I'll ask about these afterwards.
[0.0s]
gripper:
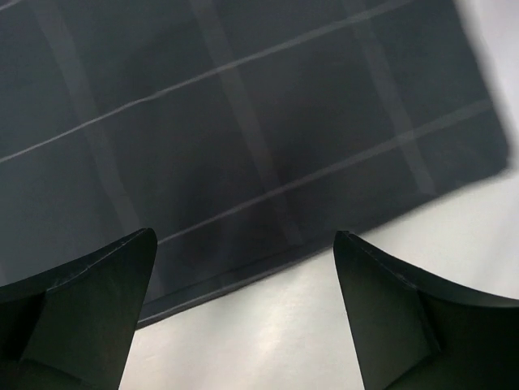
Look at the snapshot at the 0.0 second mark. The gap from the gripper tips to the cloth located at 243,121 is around 9.0 centimeters.
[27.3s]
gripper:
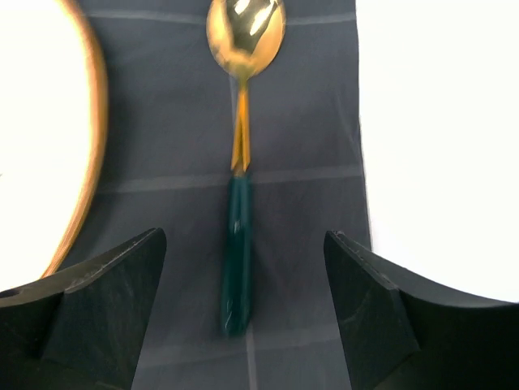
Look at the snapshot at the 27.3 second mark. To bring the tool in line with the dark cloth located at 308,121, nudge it right.
